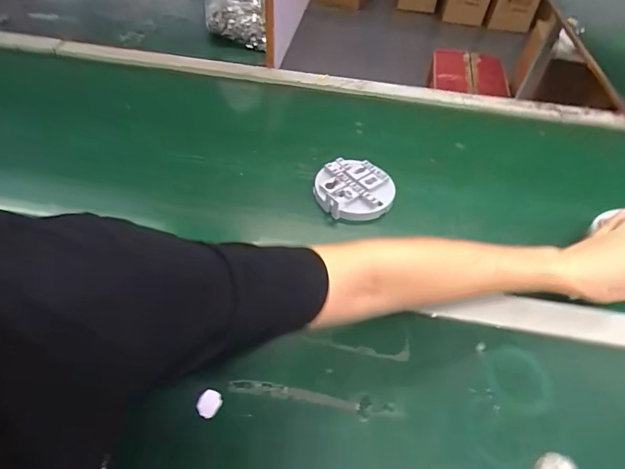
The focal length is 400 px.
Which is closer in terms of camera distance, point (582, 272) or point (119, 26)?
point (582, 272)

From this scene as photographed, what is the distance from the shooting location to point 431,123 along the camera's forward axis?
0.634m

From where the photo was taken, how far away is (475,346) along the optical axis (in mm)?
386

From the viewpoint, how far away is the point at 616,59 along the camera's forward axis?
3.920 ft

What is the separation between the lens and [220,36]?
31.21 inches

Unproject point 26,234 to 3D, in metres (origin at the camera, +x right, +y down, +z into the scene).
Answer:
(-0.137, 0.000, 0.190)

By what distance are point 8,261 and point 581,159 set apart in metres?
0.673

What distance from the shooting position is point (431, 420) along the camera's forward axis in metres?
0.338

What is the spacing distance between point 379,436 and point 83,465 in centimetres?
23.2

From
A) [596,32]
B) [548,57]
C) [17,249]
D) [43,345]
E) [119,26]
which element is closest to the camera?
[17,249]

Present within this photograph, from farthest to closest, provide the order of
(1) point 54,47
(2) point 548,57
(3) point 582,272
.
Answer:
(2) point 548,57 → (1) point 54,47 → (3) point 582,272

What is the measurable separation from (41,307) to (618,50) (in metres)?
1.560

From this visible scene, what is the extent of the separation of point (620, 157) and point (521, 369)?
413 millimetres

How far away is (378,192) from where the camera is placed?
50.9 centimetres

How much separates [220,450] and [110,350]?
0.132 metres

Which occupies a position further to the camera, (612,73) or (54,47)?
(612,73)

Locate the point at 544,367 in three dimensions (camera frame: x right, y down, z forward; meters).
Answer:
(0.217, 0.125, 0.373)

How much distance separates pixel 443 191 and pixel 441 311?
215 mm

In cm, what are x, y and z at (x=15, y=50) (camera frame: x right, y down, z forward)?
(-55.1, -34.2, 73.9)

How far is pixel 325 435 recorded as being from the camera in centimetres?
32.9

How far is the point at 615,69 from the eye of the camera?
3.946ft

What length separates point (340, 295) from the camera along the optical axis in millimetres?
318

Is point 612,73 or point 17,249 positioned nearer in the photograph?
point 17,249
